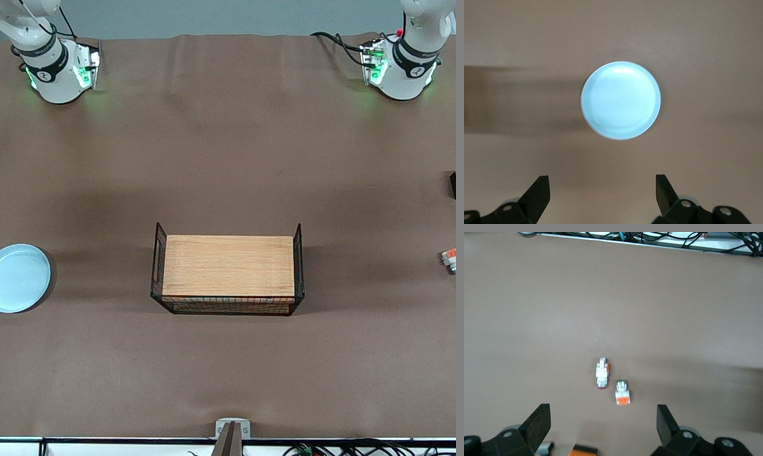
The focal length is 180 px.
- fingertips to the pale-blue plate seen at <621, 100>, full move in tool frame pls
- 2.9 centimeters right; 5.7 centimeters up; 27.7 centimeters forward.
